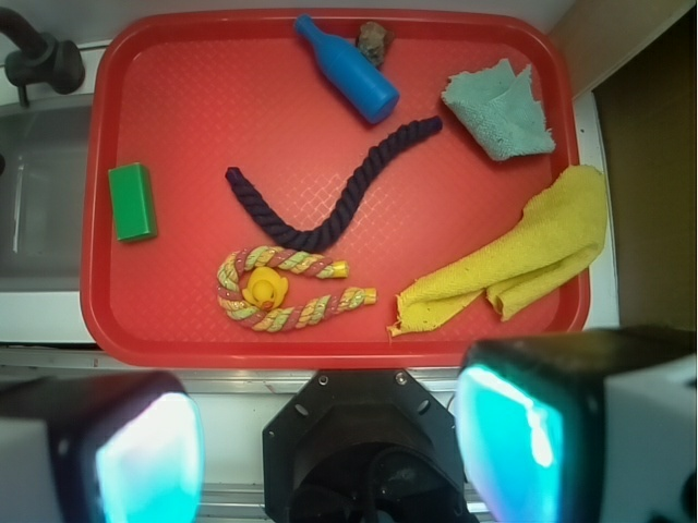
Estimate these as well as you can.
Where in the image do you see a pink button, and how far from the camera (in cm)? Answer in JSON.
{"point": null, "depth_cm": null}
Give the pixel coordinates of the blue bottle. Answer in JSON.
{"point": [349, 70]}
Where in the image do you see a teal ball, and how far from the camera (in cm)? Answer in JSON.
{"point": null, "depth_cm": null}
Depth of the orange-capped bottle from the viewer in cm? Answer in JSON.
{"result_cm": null}
